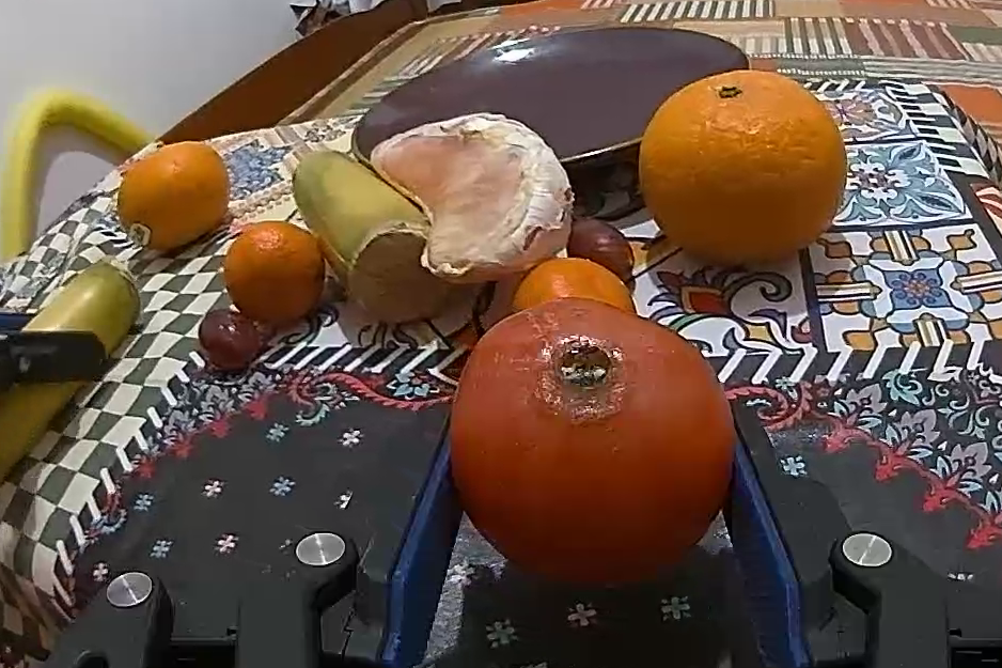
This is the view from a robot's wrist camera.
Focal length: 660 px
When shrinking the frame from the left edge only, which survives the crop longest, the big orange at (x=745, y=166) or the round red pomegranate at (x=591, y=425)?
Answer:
The big orange.
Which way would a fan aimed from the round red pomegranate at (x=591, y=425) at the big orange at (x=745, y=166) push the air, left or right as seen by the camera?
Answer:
Right.
